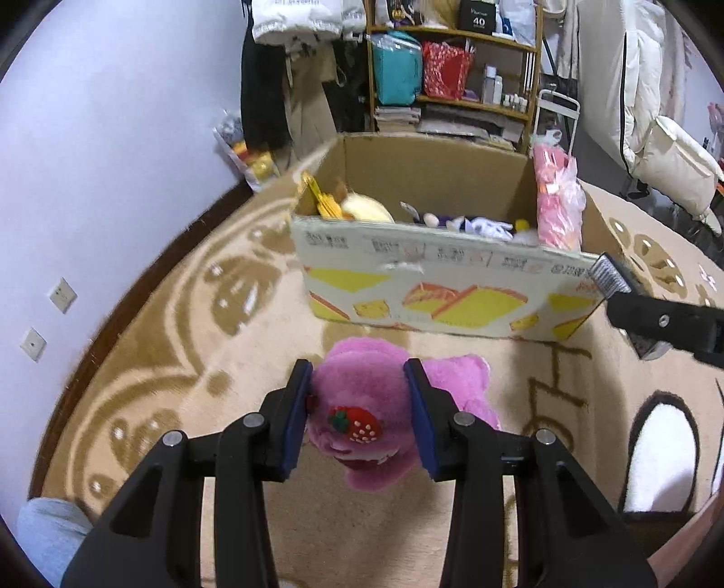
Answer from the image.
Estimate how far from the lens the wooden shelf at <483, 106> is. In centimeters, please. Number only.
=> 87.9
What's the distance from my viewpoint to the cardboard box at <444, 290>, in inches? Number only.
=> 7.3
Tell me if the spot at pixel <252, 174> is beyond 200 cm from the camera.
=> No
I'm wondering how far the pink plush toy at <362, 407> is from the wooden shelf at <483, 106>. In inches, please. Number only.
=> 49.2
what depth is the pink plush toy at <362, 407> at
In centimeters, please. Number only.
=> 9.7
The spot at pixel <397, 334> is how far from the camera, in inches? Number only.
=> 9.2
